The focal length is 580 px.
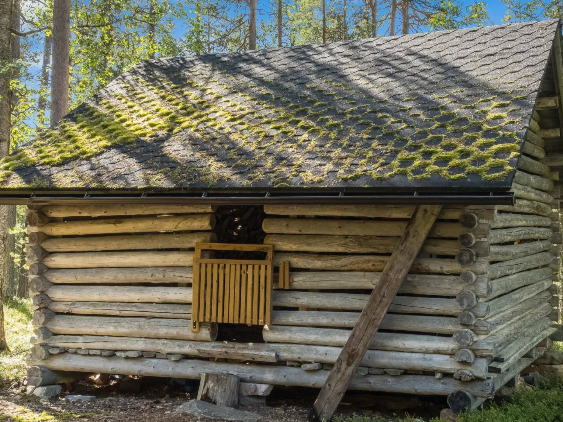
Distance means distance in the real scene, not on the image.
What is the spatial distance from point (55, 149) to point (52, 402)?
12.4 feet

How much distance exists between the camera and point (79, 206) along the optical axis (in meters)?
8.63

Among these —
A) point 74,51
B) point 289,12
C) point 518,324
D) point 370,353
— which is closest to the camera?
point 370,353

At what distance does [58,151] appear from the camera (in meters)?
9.01

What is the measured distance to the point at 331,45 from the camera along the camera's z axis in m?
10.9

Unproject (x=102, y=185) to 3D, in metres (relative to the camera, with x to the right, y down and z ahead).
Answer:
(-2.34, -0.34, 7.61)

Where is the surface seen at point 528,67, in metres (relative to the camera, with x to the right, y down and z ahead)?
(3.38, -1.96, 7.86)

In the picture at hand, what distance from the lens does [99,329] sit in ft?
28.1

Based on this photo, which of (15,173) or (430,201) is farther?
(15,173)

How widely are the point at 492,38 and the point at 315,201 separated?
4.83 m

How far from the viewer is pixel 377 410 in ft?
25.6

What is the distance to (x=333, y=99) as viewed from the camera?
8.63 m

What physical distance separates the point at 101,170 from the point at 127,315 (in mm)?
2140

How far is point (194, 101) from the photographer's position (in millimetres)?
9784

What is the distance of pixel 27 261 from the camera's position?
351 inches

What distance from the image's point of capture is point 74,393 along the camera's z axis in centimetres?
874

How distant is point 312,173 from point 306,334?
2177 millimetres

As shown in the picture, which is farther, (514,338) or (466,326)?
(514,338)

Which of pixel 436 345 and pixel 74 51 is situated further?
pixel 74 51

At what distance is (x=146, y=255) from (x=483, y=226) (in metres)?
4.63

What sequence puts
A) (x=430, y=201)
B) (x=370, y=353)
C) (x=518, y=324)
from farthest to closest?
(x=518, y=324), (x=370, y=353), (x=430, y=201)

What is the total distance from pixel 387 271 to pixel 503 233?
2.03 m

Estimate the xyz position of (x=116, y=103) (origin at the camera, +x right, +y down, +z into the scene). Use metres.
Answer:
(-3.01, -1.96, 10.59)
